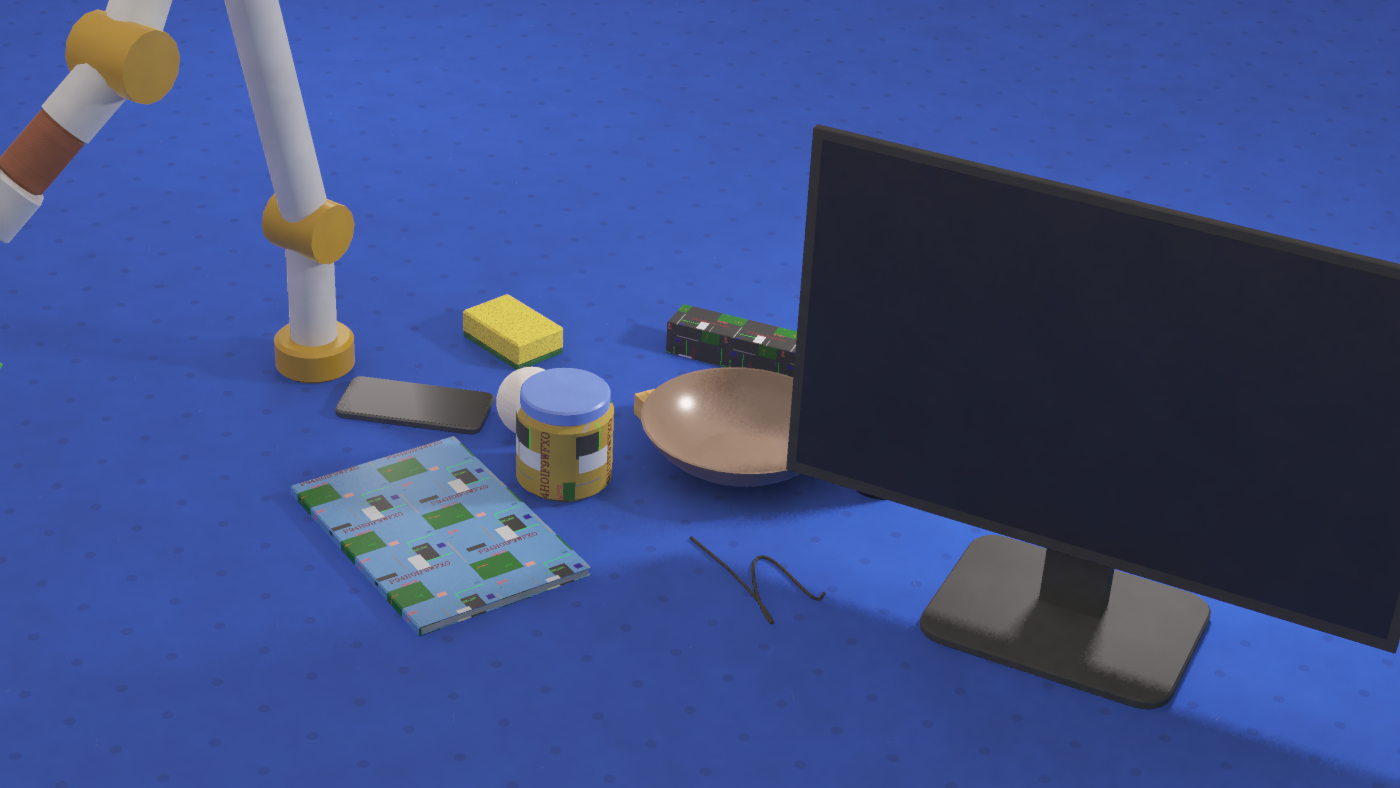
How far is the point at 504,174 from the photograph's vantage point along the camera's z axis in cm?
259.6

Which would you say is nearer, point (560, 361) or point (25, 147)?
point (25, 147)

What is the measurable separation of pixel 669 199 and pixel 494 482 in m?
0.64

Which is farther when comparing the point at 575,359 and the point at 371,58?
the point at 371,58

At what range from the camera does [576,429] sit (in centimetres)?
197.3

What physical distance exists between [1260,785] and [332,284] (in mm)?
993

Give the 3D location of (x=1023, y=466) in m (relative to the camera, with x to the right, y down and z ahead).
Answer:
(0.270, 0.060, 1.835)

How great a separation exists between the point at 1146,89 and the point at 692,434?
1.08 m

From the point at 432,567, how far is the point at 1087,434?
1.870 feet

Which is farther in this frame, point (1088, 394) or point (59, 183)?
point (59, 183)

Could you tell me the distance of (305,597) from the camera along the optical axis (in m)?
1.87

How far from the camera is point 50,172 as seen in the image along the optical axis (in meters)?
1.73

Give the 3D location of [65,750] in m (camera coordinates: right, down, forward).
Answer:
(-0.488, 0.274, 1.694)

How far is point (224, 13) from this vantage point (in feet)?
9.78

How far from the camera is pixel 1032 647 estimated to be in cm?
184.5

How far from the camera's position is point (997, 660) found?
1.84m

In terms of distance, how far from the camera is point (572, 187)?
2574mm
